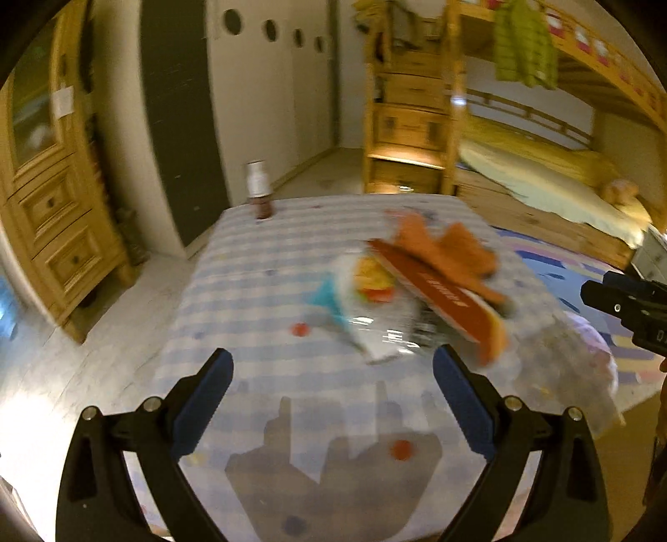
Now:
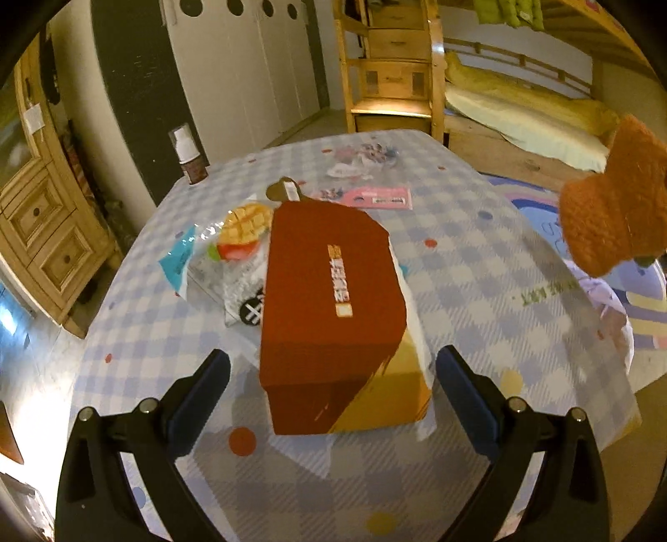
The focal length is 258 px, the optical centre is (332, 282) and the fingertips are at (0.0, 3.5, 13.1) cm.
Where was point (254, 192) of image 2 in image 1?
[343, 243]
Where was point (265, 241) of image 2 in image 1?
[399, 288]
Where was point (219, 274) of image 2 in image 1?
[372, 312]
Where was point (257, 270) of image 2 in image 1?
[403, 309]
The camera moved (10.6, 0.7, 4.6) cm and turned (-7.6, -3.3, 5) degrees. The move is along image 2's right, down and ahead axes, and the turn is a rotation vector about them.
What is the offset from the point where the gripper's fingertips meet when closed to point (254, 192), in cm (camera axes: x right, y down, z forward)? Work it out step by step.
In image 1: (343, 243)
Lens distortion: small
With the camera's turn undone = (343, 243) rotated by (7.6, 3.3, -5) degrees = (353, 205)
Parallax in x = 353 − 254 = 99 px
Pixels from centre = 353 − 332 = 21 px
Depth = (focal length × move right − pixels from centre × move ahead) / parallax = (258 × 10.6 − 21 × 4.6) / 99 = (2734.8 − 96.6) / 99 = 2638.2 / 99 = 26.6 cm
Right of the camera ≈ -8.7 cm
Down from the camera ≈ -10.0 cm
Offset = (right, down, depth) − fingertips = (-8.7, -10.0, 26.6) − (0.0, 3.5, 13.1) = (-8.7, -13.5, 13.5) cm
Between the fingers? no
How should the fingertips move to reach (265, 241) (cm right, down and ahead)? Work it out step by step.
In image 1: (399, 288)
Lens distortion: small
With the camera's turn undone = (399, 288) rotated by (7.6, 3.3, -5) degrees = (414, 247)
Parallax in x = 414 − 265 = 149 px
Pixels from centre = 414 − 332 = 82 px
Depth = (focal length × move right − pixels from centre × move ahead) / parallax = (258 × 10.6 − 82 × 4.6) / 149 = (2734.8 − 377.2) / 149 = 2357.6 / 149 = 15.8 cm
Right of the camera ≈ -4.3 cm
Down from the camera ≈ -2.6 cm
Offset = (right, down, depth) − fingertips = (-4.3, -2.6, 15.8) − (0.0, 3.5, 13.1) = (-4.3, -6.1, 2.7) cm
Between the fingers? no
